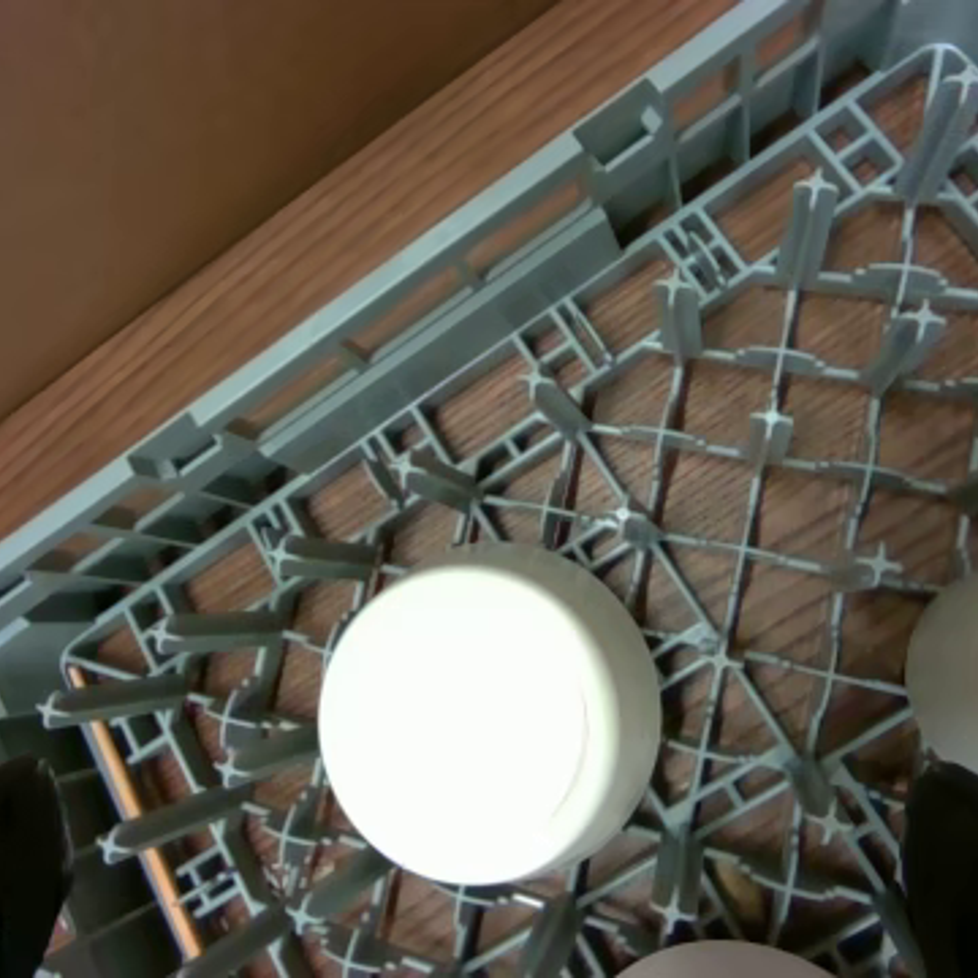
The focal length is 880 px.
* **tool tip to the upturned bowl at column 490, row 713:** 7.1 inches
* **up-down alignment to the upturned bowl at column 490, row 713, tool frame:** down by 4.1 inches
